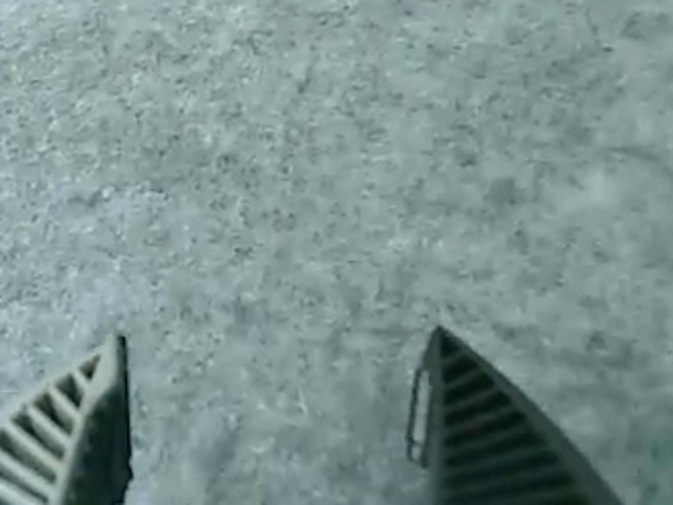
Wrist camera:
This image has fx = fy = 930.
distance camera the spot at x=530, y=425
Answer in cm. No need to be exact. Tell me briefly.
11 centimetres.

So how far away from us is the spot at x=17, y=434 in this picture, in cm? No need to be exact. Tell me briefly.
Roughly 10 centimetres.

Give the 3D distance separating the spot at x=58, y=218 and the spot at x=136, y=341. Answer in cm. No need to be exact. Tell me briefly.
It's about 3 centimetres.

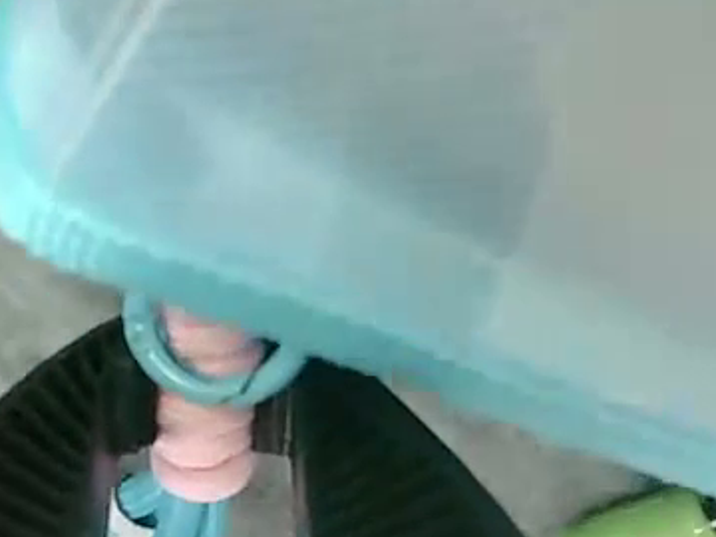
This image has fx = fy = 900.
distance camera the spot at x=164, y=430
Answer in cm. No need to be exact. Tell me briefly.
12 centimetres.

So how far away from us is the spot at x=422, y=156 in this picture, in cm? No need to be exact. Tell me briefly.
Roughly 11 centimetres.

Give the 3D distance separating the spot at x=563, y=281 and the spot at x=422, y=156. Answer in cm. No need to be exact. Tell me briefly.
It's about 3 centimetres.

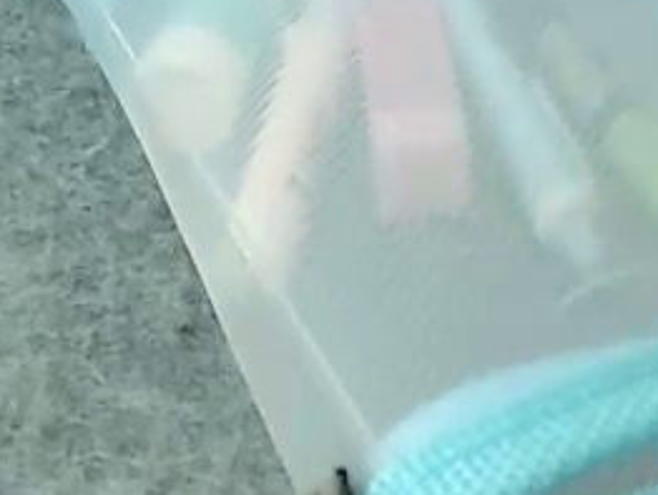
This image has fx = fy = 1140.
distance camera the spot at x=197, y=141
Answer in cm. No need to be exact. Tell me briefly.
21 centimetres.

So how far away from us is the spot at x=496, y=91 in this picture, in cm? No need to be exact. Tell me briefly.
Roughly 22 centimetres.

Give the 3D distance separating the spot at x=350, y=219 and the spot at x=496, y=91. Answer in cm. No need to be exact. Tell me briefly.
It's about 5 centimetres.

